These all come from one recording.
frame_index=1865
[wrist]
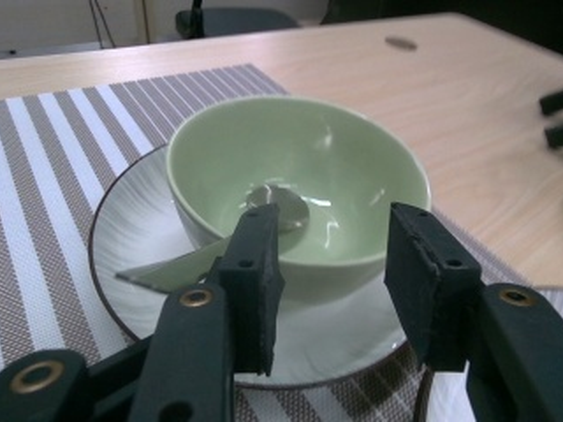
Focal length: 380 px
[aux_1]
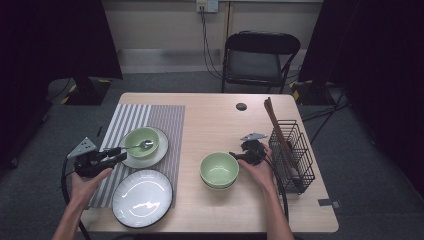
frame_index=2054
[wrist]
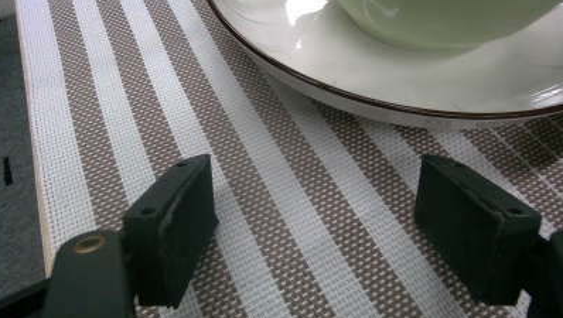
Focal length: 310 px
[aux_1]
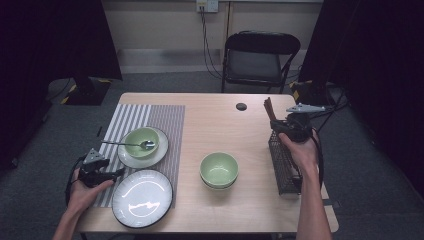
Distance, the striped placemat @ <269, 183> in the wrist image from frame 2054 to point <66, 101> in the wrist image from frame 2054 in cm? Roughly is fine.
10 centimeters

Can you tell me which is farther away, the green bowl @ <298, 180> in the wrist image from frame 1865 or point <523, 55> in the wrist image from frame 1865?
point <523, 55> in the wrist image from frame 1865

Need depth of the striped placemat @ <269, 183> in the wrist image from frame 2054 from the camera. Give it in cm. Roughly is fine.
11 centimeters

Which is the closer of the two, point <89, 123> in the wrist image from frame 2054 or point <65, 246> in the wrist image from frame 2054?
point <65, 246> in the wrist image from frame 2054

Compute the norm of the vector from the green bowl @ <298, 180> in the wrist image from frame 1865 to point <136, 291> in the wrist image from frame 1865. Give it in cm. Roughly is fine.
11 centimeters

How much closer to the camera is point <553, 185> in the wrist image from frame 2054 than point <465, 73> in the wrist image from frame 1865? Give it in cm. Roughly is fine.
37 centimeters

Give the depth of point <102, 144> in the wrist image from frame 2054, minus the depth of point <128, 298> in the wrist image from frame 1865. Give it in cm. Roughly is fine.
-6 centimeters

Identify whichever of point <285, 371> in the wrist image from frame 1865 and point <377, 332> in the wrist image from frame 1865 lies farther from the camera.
point <377, 332> in the wrist image from frame 1865

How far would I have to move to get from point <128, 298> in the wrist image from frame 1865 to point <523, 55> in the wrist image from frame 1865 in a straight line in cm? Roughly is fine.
66 centimeters

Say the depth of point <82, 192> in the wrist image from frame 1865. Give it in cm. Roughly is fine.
25 centimeters

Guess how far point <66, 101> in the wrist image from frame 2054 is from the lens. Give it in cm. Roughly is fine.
13 centimeters

